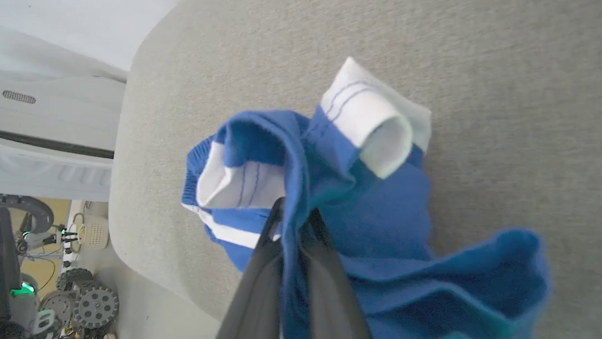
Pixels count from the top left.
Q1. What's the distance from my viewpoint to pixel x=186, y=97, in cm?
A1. 33.3 cm

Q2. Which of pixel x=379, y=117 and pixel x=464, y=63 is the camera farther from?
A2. pixel x=464, y=63

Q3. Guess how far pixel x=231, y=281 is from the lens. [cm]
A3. 25.5 cm

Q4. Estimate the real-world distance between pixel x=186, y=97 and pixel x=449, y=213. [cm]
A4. 31.1 cm

